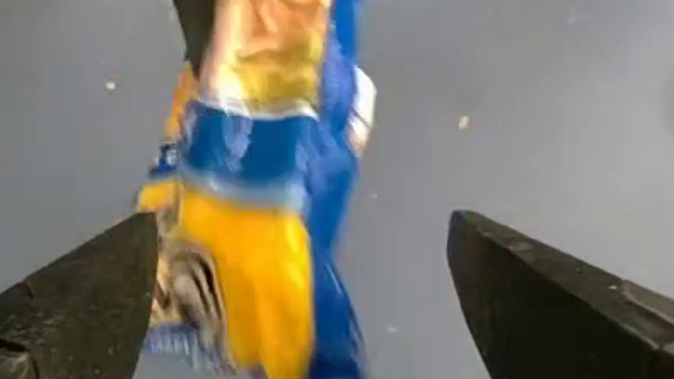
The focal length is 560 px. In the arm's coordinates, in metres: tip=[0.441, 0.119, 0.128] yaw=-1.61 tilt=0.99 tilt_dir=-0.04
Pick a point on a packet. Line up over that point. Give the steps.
Packet: pixel (268, 151)
Where the gripper would land: (312, 271)
Gap right in the picture ≈ -0.010 m
Gap up in the picture ≈ 0.020 m
Picture right, in the arm's axes = (cos(yaw), sin(yaw)) = (cos(-1.61), sin(-1.61)) = (-0.039, -0.999)
Picture up, in the arm's axes = (-sin(yaw), cos(yaw)) = (0.999, -0.039)
Move = gap right × picture right + gap up × picture up = -0.010 × (-0.039, -0.999) + 0.020 × (0.999, -0.039) = (0.020, 0.009) m
New position = tip + move = (0.441, 0.119) + (0.020, 0.009) = (0.461, 0.128) m
Distance to move = √(0.020² + 0.009²) = 0.022 m
Already lined up (within 0.02 m)? 0.022 ≥ 0.02, so no
